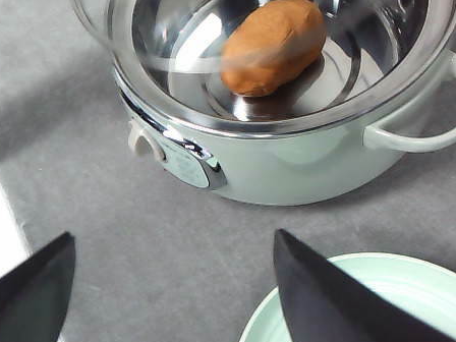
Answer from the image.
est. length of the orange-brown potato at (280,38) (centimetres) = 9
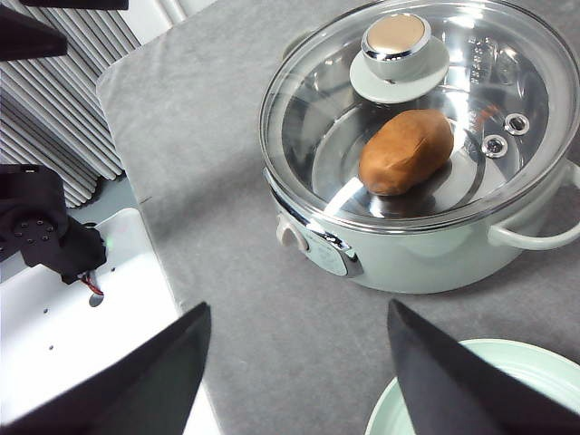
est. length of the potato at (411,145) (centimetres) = 9
